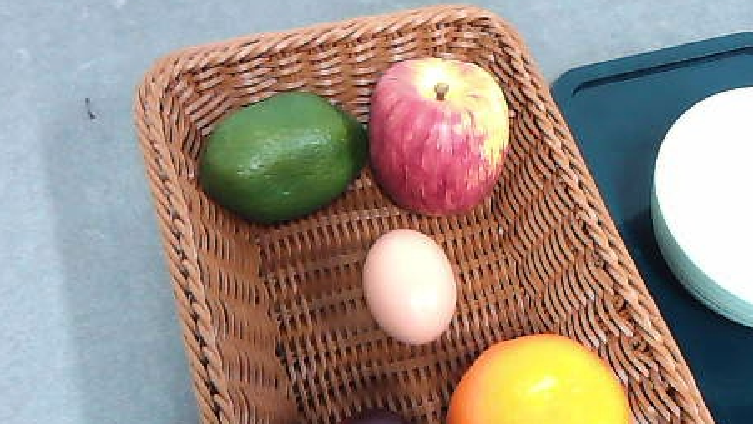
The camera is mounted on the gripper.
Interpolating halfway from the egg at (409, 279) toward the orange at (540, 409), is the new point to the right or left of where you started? right
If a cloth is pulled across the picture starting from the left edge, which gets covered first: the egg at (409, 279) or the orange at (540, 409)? the egg
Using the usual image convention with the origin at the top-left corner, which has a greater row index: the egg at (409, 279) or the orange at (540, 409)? the orange
